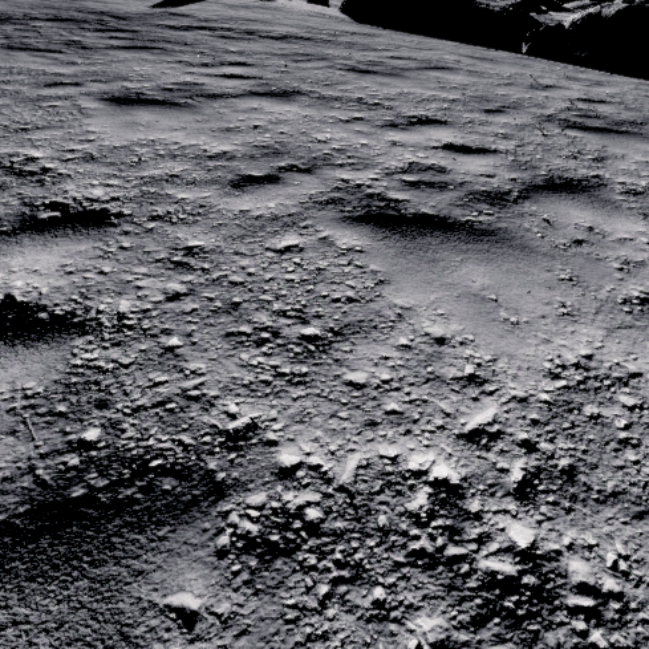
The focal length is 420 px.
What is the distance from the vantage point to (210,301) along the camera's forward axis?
226 centimetres

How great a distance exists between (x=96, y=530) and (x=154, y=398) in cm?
50

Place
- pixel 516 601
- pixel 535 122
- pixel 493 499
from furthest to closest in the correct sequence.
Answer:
pixel 535 122 > pixel 493 499 > pixel 516 601

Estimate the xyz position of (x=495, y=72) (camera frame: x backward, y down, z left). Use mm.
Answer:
(-8102, -5227, -3548)

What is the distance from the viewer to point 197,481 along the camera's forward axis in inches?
60.3

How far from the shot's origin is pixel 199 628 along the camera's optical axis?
1224mm

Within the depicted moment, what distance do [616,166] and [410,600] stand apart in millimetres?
4661

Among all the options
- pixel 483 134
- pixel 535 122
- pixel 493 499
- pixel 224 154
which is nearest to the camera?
pixel 493 499

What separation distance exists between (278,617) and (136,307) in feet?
5.11

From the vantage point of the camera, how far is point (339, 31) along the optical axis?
11743mm

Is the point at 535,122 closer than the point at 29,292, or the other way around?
the point at 29,292

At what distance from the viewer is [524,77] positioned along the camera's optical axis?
7872mm

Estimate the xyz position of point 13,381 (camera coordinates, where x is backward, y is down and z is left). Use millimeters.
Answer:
(-1862, 219, 1244)

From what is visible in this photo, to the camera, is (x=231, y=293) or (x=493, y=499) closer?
(x=493, y=499)

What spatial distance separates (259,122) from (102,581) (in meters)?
4.53

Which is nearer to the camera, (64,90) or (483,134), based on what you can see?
(483,134)

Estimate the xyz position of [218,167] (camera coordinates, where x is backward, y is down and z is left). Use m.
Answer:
(-3.66, -1.36, 0.90)

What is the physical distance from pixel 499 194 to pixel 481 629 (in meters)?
3.13

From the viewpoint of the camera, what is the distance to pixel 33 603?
1.28 metres

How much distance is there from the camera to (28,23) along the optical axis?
9.52 meters

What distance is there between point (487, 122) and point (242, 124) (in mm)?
3105

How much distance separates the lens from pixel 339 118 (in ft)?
16.4

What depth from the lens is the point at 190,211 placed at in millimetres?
3029
